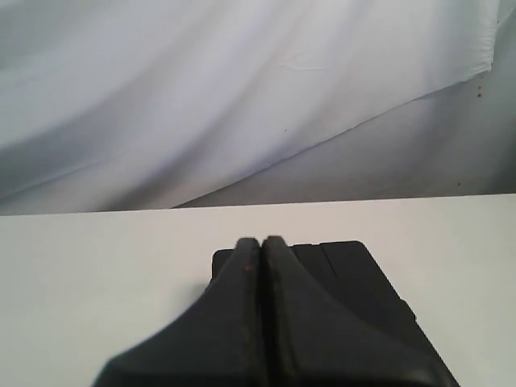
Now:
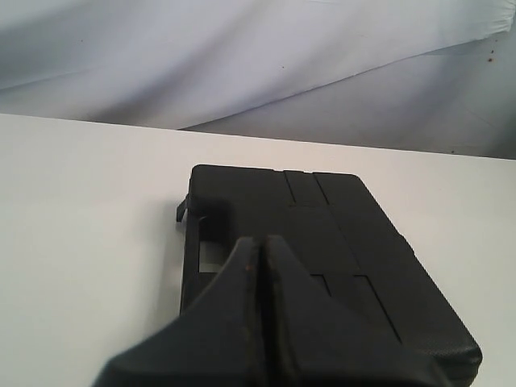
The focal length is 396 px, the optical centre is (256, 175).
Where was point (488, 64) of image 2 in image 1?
[478, 99]
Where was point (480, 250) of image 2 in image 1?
[485, 297]
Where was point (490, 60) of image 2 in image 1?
[479, 95]
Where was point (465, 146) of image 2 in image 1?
[471, 176]
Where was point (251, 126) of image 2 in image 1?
[264, 185]
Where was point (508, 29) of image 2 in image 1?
[489, 69]
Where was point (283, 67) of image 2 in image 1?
[285, 130]
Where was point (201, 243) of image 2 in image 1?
hidden
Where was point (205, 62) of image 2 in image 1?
[215, 136]
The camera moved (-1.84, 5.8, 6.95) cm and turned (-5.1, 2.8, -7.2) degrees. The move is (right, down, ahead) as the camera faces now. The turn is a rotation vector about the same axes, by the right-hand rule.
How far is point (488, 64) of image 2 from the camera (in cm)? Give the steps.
In image 1: (478, 99)
Lens distortion: small
With the camera's turn undone = (478, 99) rotated by (5.1, -2.8, 7.2) degrees = (467, 92)
Parallax in y = 92 - 64 = 28 px
Pixels from centre = 92 - 175 = -83 px
Depth = (focal length · move down - pixels from centre · move ahead) / parallax = (396 · 5.8 - (-83) · 6.95) / 28 = (2296.8 - (-576.85)) / 28 = 2873.65 / 28 = 102.6 cm
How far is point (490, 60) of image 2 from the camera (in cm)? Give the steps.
In image 1: (479, 95)
Lens distortion: small
With the camera's turn undone = (479, 95) rotated by (5.1, -2.8, 7.2) degrees = (468, 88)
Parallax in y = 88 - 60 = 28 px
Pixels from centre = 88 - 175 = -87 px
Depth = (focal length · move down - pixels from centre · move ahead) / parallax = (396 · 5.8 - (-87) · 6.95) / 28 = (2296.8 - (-604.65)) / 28 = 2901.45 / 28 = 103.6 cm
